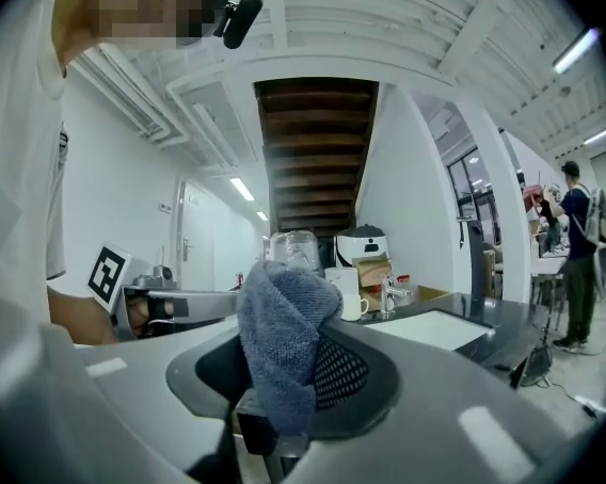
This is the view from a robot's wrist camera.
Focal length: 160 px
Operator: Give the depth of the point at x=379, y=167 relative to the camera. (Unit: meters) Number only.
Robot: 1.74
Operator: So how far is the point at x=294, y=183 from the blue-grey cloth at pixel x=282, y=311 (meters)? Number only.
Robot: 2.17
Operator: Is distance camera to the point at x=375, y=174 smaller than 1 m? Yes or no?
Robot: no
